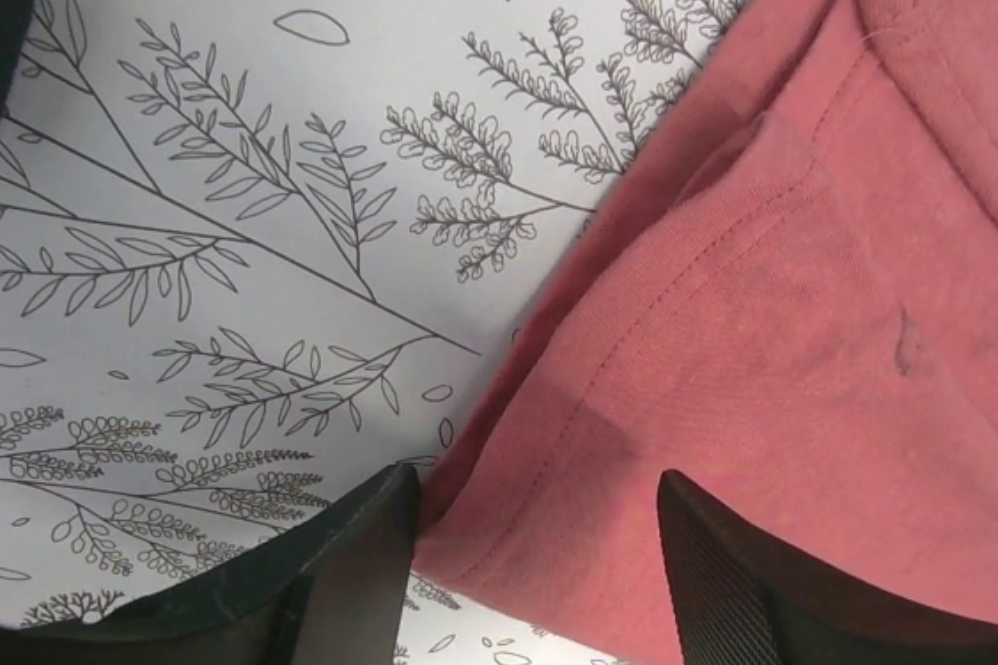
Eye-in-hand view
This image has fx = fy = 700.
Q: need to line the fingers up with the pink cloth at [837, 309], which way, left or right?
A: Right.
Q: how far away is the pink cloth at [837, 309] from the camera in this shot
A: 15.6 centimeters.
